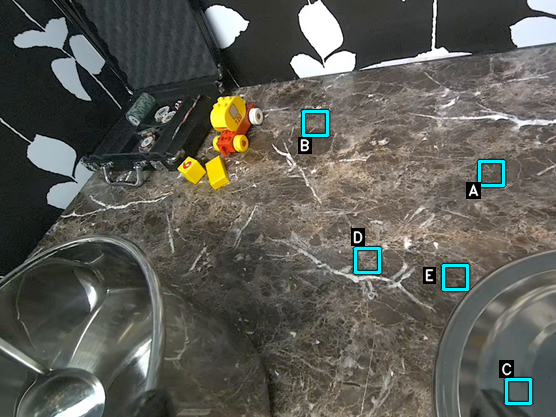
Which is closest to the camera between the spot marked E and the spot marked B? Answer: spot marked E
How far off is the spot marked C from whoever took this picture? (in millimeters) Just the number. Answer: 215
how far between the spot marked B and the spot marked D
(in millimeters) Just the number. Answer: 260
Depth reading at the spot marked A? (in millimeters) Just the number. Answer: 332
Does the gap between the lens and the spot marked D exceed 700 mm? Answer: Nope
